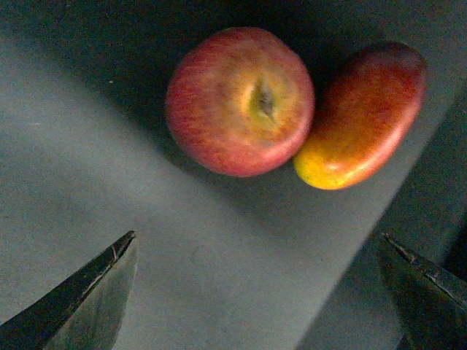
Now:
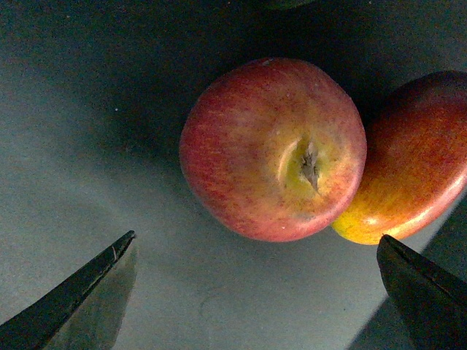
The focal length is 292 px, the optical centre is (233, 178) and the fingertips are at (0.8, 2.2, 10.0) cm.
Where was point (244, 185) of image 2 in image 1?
[216, 117]
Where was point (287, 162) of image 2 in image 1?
[248, 99]
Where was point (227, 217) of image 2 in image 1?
[205, 151]
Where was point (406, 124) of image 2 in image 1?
[351, 83]
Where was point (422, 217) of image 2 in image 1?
[371, 158]
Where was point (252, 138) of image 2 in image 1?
[219, 80]
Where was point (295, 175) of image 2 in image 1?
[255, 110]
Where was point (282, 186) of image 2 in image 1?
[245, 118]
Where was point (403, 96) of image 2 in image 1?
[349, 62]
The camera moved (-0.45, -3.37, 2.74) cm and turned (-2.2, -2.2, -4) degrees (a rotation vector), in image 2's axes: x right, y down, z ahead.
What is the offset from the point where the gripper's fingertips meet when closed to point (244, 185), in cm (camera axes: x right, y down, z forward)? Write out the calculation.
Same point in image 1: (216, 117)
Lens distortion: small
Without the rotation = (216, 117) rotated by (2.2, 2.2, 4) degrees = (232, 105)
Shift in y = 105 - 185 = -80 px
Pixels from centre = 105 - 178 = -73 px
Depth = (focal length × move down - pixels from centre × move ahead) / shift = (292 × (-3.37) - (-73) × 2.74) / (-80) = (-984.04 - (-200.02)) / (-80) = -784.02 / (-80) = 9.8 cm
Right of the camera = (x - centre x) × depth / focal length = (244 - 233) × 9.8 / 292 = 0.4 cm
Down from the camera = (y - centre y) × depth / focal length = (185 - 178) × 9.8 / 292 = 0.2 cm
Offset = (right, down, depth) - fingertips = (0.4, 0.2, 9.8) - (0.8, 2.2, 10.0) = (-0.4, -2.0, -0.2) cm
Between the fingers? no
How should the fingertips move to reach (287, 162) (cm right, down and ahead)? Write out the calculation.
Same point in image 1: (248, 99)
Lens distortion: small
Without the rotation = (248, 99) rotated by (2.2, 2.2, 4) degrees = (265, 88)
Shift in y = 88 - 162 = -74 px
Pixels from centre = 88 - 178 = -90 px
Depth = (focal length × move down - pixels from centre × move ahead) / shift = (292 × (-3.37) - (-90) × 2.74) / (-74) = (-984.04 - (-246.6)) / (-74) = -737.44 / (-74) = 10.0 cm
Right of the camera = (x - centre x) × depth / focal length = (287 - 233) × 10.0 / 292 = 1.8 cm
Down from the camera = (y - centre y) × depth / focal length = (162 - 178) × 10.0 / 292 = -0.5 cm
Offset = (right, down, depth) - fingertips = (1.8, -0.5, 10.0) - (0.8, 2.2, 10.0) = (1.0, -2.7, 0.0) cm
Between the fingers? no
